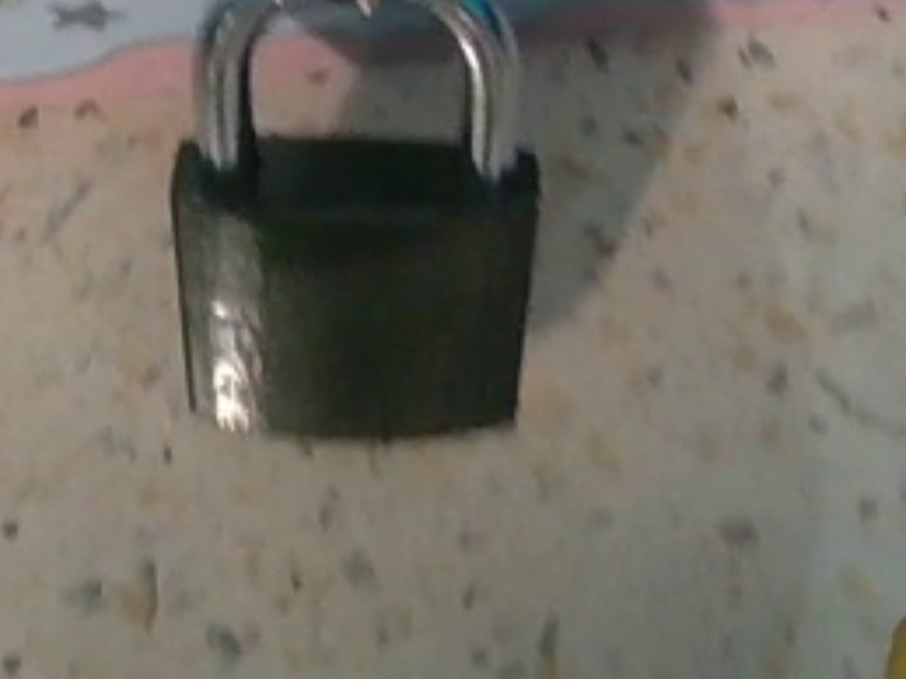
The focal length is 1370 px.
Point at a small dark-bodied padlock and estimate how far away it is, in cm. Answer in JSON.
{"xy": [351, 267], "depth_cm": 11.7}
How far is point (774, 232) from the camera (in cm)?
14.1
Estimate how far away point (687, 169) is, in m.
0.14
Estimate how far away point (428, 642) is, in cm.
13.3
